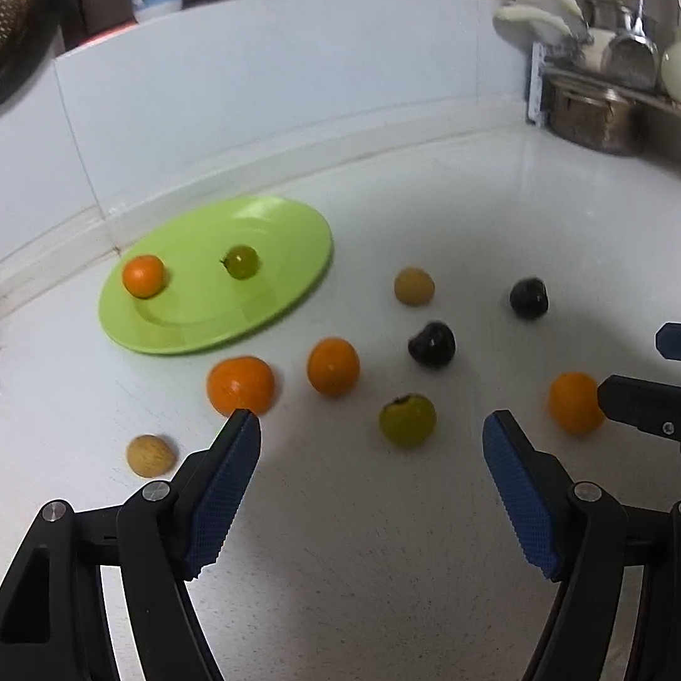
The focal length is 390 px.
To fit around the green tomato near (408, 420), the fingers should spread 3 centimeters.
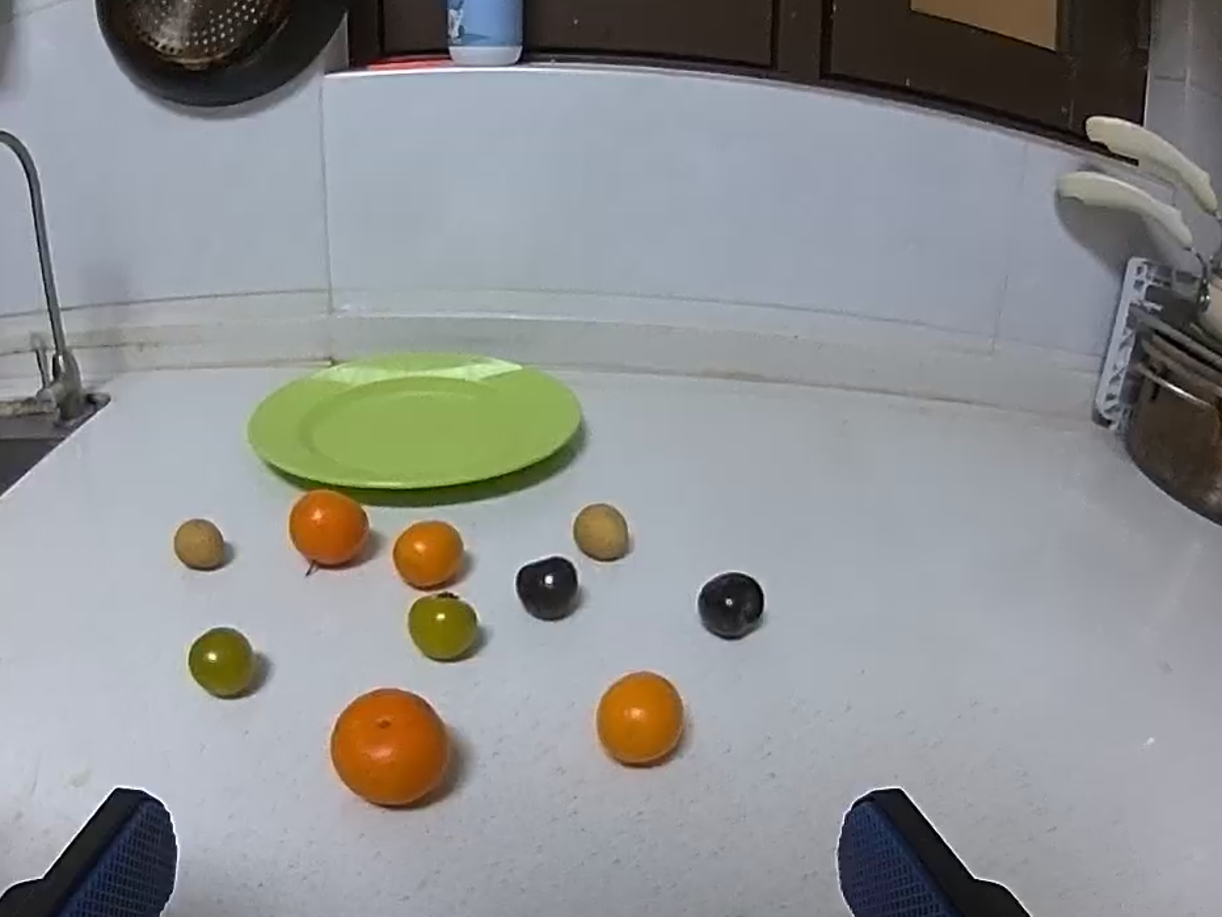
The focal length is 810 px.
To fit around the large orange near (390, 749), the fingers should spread 4 centimeters.
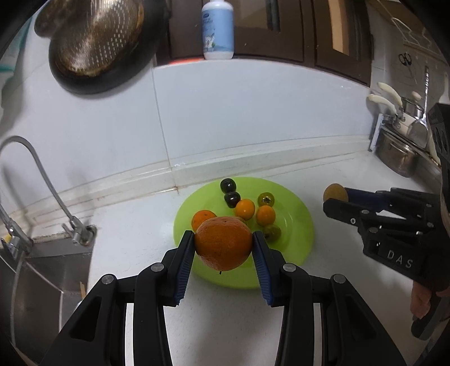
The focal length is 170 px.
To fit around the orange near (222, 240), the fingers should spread 4 centimeters.
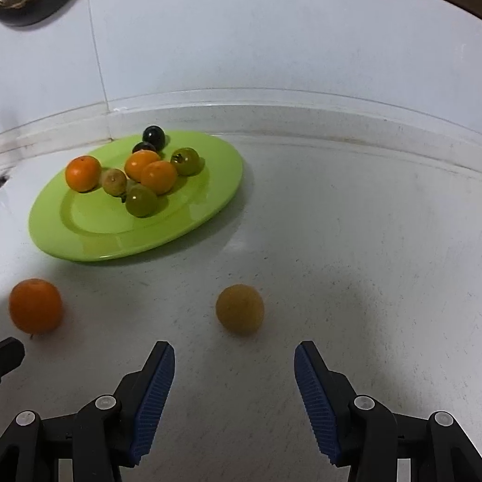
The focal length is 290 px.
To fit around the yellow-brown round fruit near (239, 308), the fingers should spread 3 centimeters.
